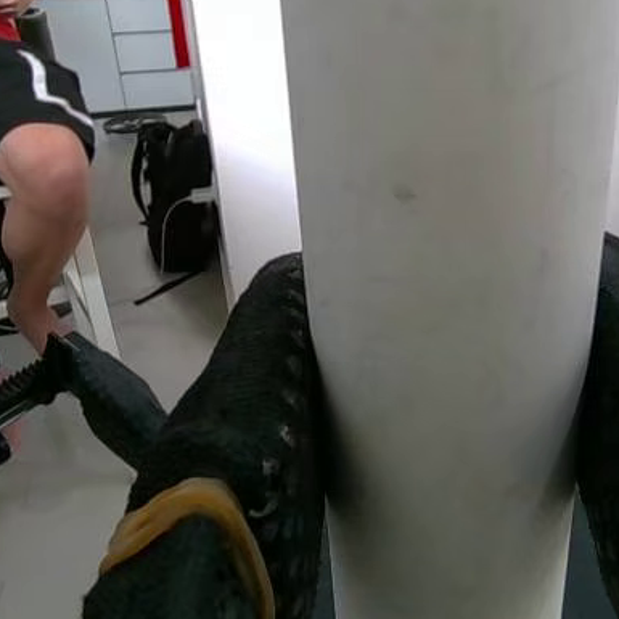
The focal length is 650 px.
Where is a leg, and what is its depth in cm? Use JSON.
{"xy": [39, 161], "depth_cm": 92.2}
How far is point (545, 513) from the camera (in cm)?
7.5
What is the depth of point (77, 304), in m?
1.171
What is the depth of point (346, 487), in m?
0.075
